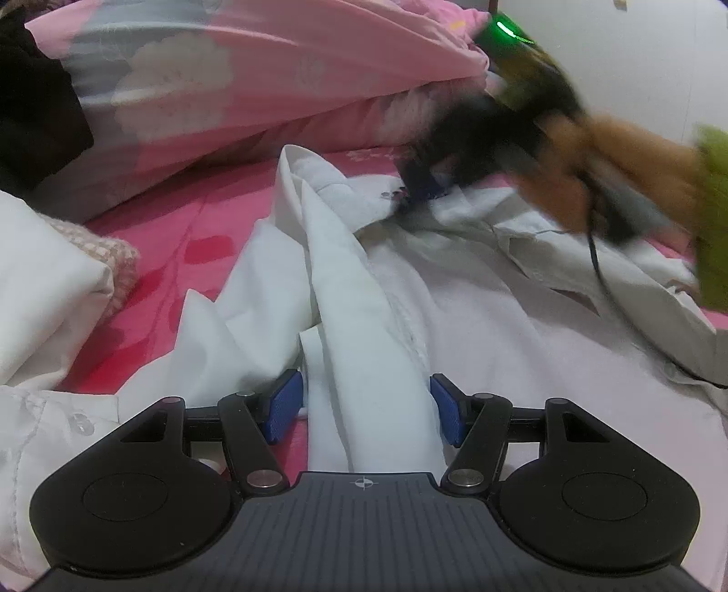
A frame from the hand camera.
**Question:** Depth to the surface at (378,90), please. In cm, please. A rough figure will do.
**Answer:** 43 cm.

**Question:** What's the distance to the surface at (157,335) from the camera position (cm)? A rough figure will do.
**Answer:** 19 cm.

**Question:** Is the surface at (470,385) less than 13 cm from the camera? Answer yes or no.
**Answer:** No.

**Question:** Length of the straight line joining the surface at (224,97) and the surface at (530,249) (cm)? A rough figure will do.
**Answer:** 34 cm.

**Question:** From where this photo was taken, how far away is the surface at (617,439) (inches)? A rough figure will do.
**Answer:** 3 in.

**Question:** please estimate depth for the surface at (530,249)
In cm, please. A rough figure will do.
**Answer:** 25 cm.

